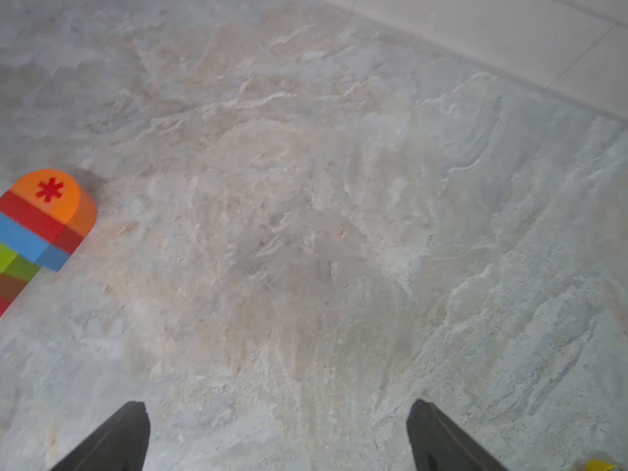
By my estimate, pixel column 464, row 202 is 36.3 centimetres from the camera.
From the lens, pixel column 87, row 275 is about 24.4 centimetres away.
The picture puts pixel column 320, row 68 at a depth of 39.2 centimetres.
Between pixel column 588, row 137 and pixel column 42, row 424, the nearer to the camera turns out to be pixel column 42, row 424.
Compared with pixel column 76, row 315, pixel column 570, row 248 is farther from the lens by 14.1 centimetres.
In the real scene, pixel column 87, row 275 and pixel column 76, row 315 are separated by 3.6 centimetres, point to point.
